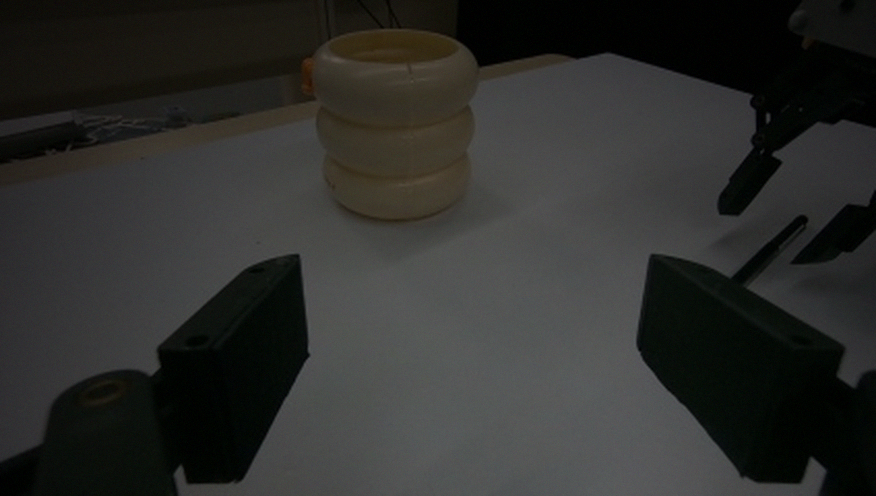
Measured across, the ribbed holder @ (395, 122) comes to 0.097 metres.
